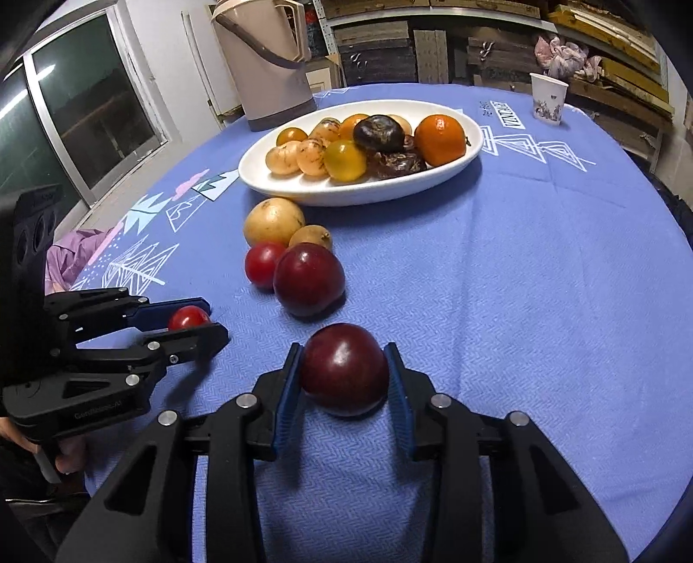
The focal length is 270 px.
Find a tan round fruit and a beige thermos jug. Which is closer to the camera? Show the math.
Tan round fruit: at (273, 219), depth ≈ 17.3 cm
Beige thermos jug: at (260, 86), depth ≈ 39.5 cm
Comparison: 17.3 < 39.5
Closer to the camera: tan round fruit
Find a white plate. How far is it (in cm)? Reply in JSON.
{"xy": [323, 192], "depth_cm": 17.1}
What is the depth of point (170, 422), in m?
0.059
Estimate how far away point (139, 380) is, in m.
0.085
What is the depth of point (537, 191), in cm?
18.1
